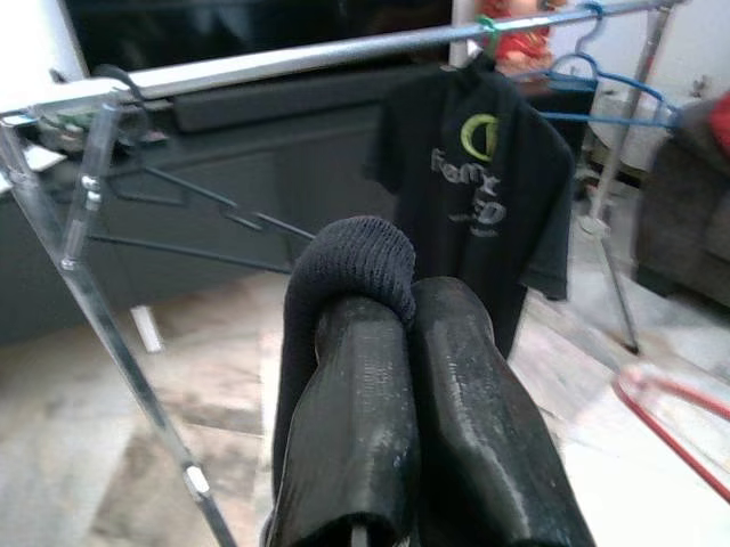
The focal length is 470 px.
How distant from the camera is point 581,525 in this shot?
59mm

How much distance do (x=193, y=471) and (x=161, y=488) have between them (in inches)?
14.64

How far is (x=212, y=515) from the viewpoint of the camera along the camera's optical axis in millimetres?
682

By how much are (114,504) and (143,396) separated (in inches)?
20.27

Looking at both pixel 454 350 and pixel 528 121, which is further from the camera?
pixel 528 121

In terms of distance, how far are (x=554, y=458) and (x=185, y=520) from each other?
103.2cm

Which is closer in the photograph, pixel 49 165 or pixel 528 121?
pixel 528 121

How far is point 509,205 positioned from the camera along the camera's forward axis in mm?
734

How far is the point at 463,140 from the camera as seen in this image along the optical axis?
69.1cm

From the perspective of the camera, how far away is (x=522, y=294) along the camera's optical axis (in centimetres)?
83.9

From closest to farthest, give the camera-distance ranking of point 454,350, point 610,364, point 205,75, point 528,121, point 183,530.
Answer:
point 454,350 → point 205,75 → point 528,121 → point 183,530 → point 610,364

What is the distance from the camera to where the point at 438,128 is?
27.77 inches

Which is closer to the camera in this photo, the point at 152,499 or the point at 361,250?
the point at 361,250

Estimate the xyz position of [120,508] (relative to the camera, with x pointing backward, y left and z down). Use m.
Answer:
(-0.919, 0.498, 0.476)

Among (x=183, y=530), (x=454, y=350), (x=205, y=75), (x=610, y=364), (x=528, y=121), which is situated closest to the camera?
(x=454, y=350)

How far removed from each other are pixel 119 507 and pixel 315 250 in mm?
1079

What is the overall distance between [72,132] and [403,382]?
1.237 metres

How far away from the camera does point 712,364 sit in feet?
3.948

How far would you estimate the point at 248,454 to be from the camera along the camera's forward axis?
39.86 inches

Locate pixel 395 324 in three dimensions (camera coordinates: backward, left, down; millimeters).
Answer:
(-77, -5, 9)

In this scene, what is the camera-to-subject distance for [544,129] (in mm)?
665

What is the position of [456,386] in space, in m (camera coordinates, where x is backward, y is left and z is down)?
(-0.064, -0.012, 0.016)

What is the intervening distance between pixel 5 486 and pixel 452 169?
43.54 inches
